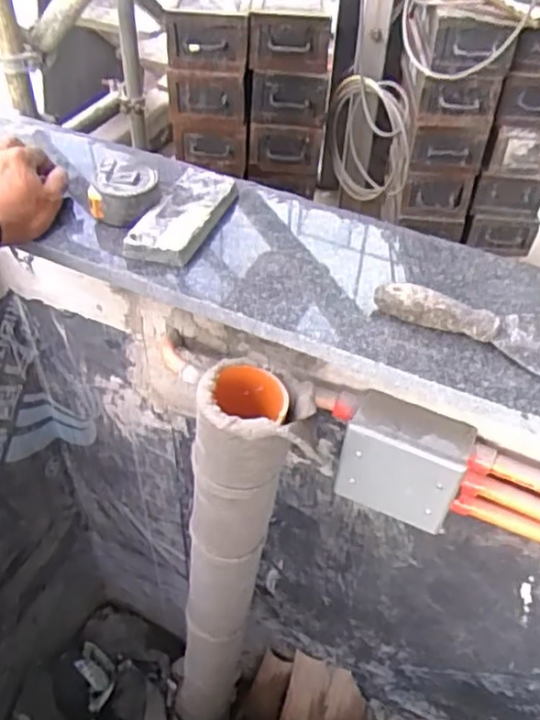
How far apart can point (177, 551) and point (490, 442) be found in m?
0.694

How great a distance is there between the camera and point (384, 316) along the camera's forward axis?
602 millimetres

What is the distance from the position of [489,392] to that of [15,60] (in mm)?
1202

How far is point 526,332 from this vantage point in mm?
588

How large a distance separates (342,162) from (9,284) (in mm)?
1397

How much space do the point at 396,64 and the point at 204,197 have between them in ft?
5.619

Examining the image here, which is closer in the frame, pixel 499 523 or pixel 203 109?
pixel 499 523

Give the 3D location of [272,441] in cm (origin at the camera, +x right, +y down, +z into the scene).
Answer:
(0.3, 7.6, 59.5)

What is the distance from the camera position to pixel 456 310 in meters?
0.582

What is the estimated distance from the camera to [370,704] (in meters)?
1.193

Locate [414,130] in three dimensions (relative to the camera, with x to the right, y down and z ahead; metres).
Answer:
(0.439, -0.691, 2.022)

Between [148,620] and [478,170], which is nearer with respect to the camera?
[148,620]

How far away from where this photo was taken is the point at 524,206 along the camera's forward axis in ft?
6.965

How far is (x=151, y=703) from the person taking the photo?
127.6 cm

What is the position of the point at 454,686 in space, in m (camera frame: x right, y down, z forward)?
(0.296, 0.525, 1.004)

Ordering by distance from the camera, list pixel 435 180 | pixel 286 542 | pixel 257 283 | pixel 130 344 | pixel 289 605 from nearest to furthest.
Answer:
pixel 257 283, pixel 130 344, pixel 286 542, pixel 289 605, pixel 435 180

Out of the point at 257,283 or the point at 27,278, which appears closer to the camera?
the point at 257,283

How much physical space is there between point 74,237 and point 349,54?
1.939 metres

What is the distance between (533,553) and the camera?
28.06 inches

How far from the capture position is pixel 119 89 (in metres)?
2.180

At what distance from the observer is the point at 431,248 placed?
26.91 inches

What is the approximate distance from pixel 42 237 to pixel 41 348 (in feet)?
0.902

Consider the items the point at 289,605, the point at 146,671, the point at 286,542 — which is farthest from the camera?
the point at 146,671
